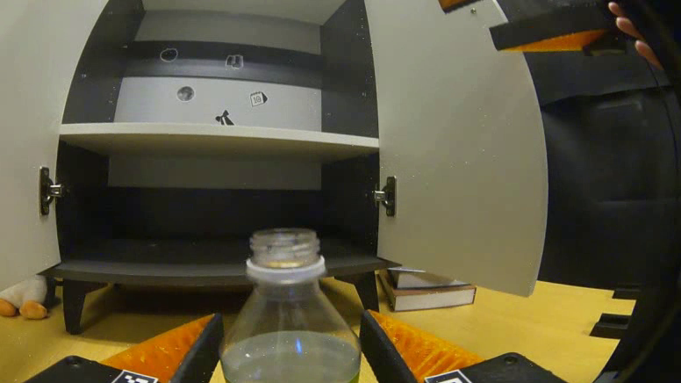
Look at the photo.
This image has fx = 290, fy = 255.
more distant: pixel (434, 363) or the cabinet near (225, 136) - The cabinet near (225, 136).
dist pixel (297, 50) to the cabinet near (225, 136) - 44.2 centimetres.
depth order pixel (492, 152) vs pixel (335, 139) - farther - Pixel (335, 139).
pixel (297, 50) distance from viewpoint - 61.8 centimetres.
farthest of pixel (244, 102) and pixel (390, 192) - Pixel (244, 102).
pixel (244, 102) / pixel (335, 139) distance - 31.5 centimetres.
Distance (pixel (434, 363), pixel (492, 152)) - 22.8 centimetres.
3D dist pixel (390, 192) to pixel (423, 256) - 10.9 centimetres.
